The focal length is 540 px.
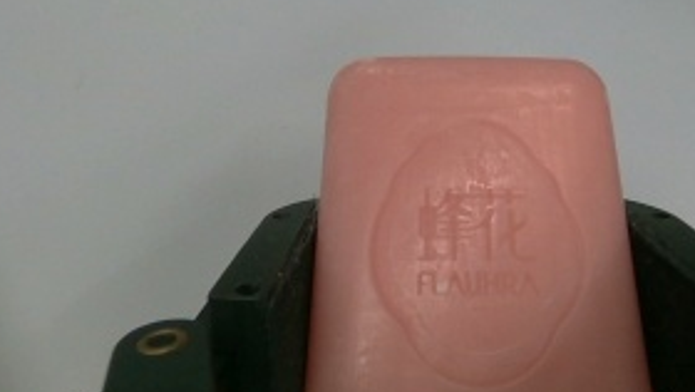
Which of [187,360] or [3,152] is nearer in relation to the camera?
[187,360]

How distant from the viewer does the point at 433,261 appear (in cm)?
7.3

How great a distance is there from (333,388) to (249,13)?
18.8 centimetres

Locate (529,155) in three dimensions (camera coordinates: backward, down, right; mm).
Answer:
(-76, -6, 27)

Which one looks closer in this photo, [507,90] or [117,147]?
[507,90]

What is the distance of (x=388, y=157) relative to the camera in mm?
79

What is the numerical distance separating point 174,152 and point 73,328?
65 mm

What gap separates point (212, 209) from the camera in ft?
0.61

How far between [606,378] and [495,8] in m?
0.18

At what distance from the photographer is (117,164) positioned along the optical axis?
0.20 metres

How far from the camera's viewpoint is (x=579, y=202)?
74 millimetres

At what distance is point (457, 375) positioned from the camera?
68 millimetres

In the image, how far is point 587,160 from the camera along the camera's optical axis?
0.250 ft

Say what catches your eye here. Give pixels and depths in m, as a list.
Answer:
- pink soap bar (477, 284): 0.071 m

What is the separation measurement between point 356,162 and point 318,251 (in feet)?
0.05

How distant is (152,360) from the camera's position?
0.205 feet

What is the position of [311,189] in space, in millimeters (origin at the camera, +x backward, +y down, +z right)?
(-187, -2, -12)

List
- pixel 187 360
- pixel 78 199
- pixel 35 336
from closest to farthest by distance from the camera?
pixel 187 360 < pixel 35 336 < pixel 78 199
